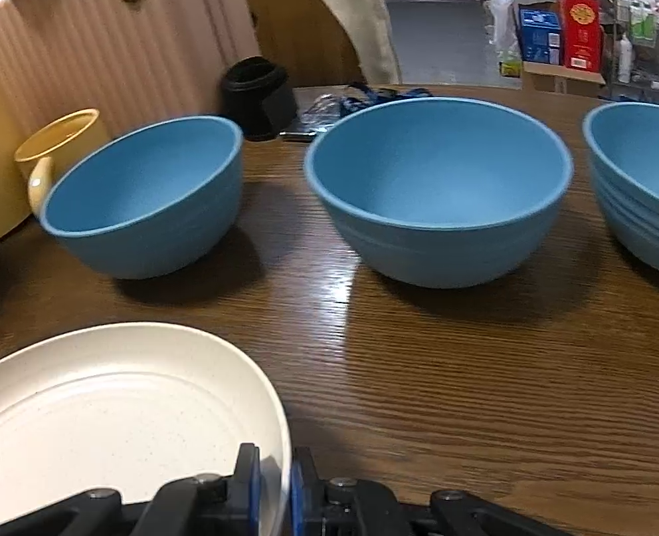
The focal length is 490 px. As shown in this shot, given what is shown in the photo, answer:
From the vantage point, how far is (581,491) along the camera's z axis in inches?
7.44

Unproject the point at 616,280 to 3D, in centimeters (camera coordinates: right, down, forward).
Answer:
(18.6, 0.1, 28.1)

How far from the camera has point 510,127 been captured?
304 millimetres

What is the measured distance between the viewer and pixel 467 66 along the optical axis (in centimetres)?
265.5

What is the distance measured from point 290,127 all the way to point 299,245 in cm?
18.5

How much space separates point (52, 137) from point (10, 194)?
7.7cm

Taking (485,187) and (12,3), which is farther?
(12,3)

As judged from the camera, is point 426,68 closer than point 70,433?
No

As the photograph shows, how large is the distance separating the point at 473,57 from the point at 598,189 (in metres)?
2.877

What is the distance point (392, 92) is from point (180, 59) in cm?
21.5

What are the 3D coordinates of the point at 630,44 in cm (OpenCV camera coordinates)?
(116.3, -89.5, 150.0)

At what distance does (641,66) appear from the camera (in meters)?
1.577

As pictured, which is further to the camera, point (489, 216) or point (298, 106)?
point (298, 106)

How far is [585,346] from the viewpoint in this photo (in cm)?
24.9

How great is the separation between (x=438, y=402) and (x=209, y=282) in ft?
0.588

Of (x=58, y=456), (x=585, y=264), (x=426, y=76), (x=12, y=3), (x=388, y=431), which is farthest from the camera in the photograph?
(x=426, y=76)

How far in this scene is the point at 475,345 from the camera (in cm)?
26.1

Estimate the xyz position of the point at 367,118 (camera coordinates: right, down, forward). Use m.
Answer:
(0.027, -0.104, 0.330)

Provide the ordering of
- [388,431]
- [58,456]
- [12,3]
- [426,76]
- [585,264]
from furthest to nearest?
[426,76]
[12,3]
[585,264]
[388,431]
[58,456]

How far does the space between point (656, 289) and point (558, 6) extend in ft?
6.086

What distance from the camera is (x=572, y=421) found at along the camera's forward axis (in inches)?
8.54

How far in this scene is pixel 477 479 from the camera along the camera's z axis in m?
0.204

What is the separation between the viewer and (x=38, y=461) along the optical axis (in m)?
0.172
